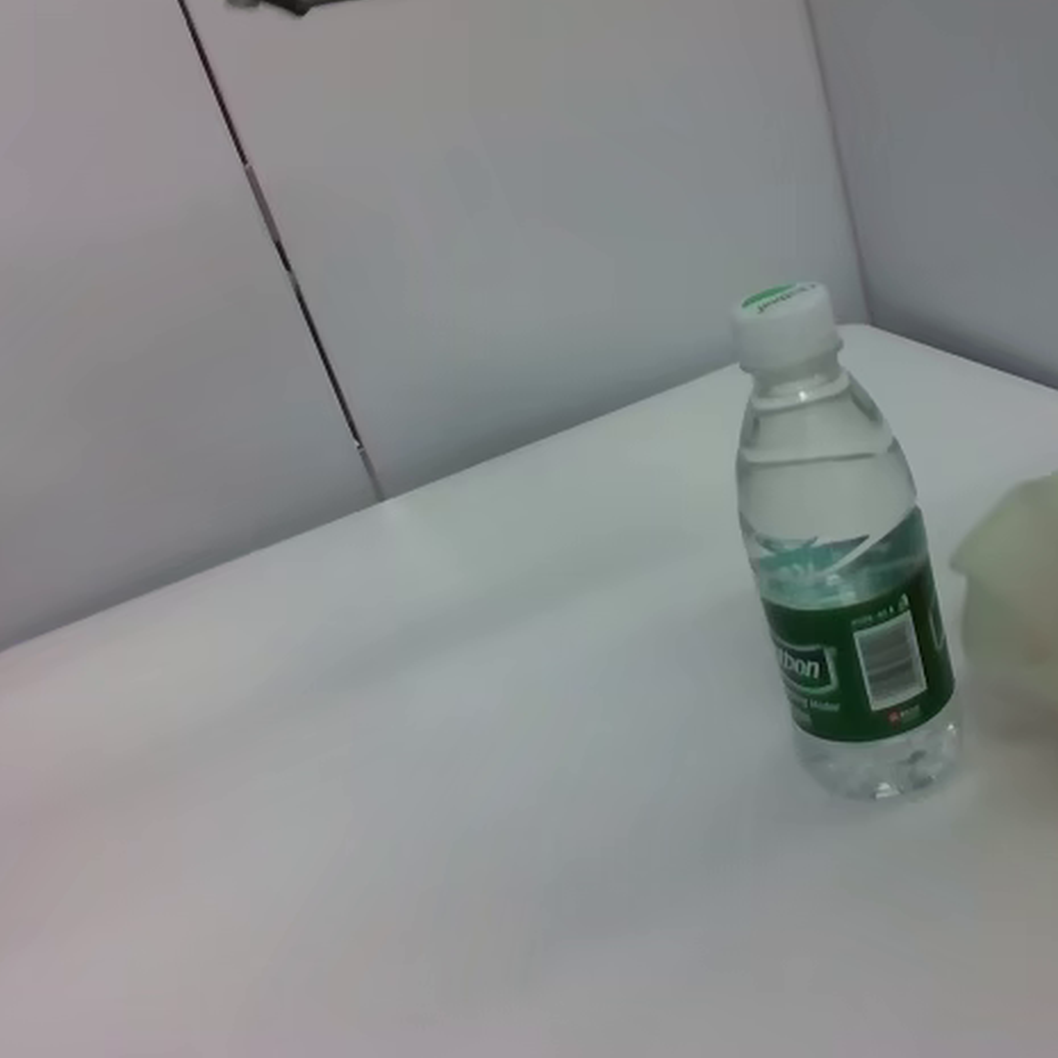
<question>The bottle near x=827, y=488: how long in centimeters?</question>
<answer>about 18.2 centimeters</answer>
<question>Before I do anything, I need to know how wide the white cap near x=786, y=328 is. Report lengths in centimeters.</question>
<answer>about 3.1 centimeters</answer>
<question>Could you tell me whether the bottle near x=827, y=488 would fit into a gap 3 centimeters wide?</question>
<answer>no</answer>
<question>Please determine how far apart the fruit plate near x=1047, y=563 and the white cap near x=786, y=328 are. Report lengths in centimeters.</question>
<answer>about 16.7 centimeters</answer>
